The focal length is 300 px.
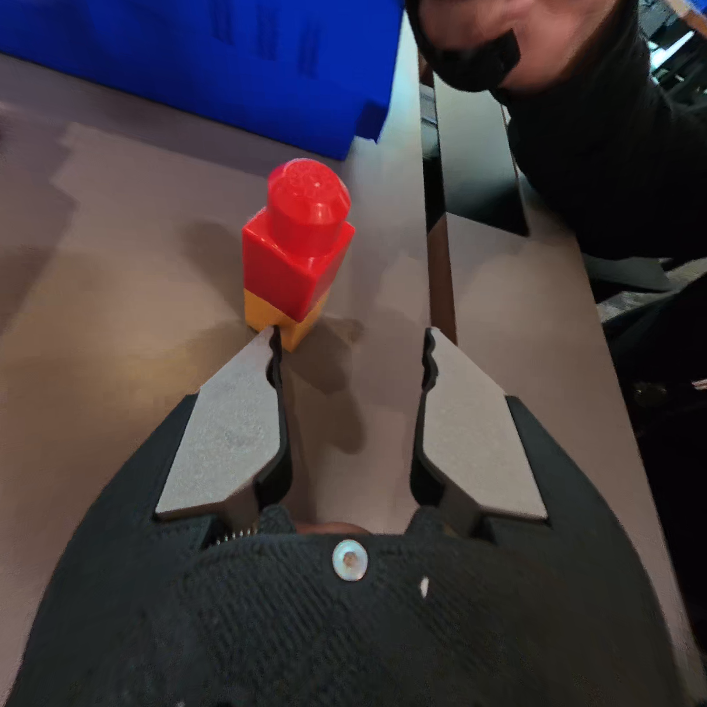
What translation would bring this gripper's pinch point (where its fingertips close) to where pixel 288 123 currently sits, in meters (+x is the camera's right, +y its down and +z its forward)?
(-0.046, -0.149, 0.059)

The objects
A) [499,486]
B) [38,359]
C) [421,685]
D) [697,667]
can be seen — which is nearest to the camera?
[421,685]

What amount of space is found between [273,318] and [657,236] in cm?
39.5

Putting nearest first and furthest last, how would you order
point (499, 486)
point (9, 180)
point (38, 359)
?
point (499, 486) → point (38, 359) → point (9, 180)

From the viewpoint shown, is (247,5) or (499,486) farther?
(247,5)

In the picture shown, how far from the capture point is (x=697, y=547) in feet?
0.905

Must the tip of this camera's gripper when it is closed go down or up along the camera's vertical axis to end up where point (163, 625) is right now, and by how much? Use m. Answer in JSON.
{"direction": "down", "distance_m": 0.054}

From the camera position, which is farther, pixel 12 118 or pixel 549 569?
pixel 12 118

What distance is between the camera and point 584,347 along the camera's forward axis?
9.98 inches

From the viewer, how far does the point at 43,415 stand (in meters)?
0.128

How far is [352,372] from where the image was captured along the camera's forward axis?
0.588 feet

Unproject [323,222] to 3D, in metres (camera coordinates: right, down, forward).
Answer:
(-0.010, -0.042, 0.094)

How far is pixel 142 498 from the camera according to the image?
0.206ft

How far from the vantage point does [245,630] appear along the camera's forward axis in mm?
42

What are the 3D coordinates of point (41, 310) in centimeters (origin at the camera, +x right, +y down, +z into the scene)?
(-14.8, -2.0, 14.1)

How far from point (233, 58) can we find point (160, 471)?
23.1 cm

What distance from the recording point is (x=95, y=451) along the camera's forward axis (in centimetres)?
12.9

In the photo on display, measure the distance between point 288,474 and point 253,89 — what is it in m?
0.237

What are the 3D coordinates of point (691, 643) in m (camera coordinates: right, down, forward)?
(0.212, 0.181, 0.185)

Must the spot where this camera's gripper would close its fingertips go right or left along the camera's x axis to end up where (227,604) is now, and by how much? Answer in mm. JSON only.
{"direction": "left", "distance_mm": 19}

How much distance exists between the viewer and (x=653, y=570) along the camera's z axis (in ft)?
0.642

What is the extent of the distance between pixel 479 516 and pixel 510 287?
235mm

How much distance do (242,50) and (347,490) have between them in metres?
0.255

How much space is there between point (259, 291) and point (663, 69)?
3.227 meters

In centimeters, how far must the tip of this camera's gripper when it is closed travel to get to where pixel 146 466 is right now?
10.5

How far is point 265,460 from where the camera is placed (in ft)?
0.231

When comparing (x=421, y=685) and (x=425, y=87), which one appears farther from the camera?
(x=425, y=87)
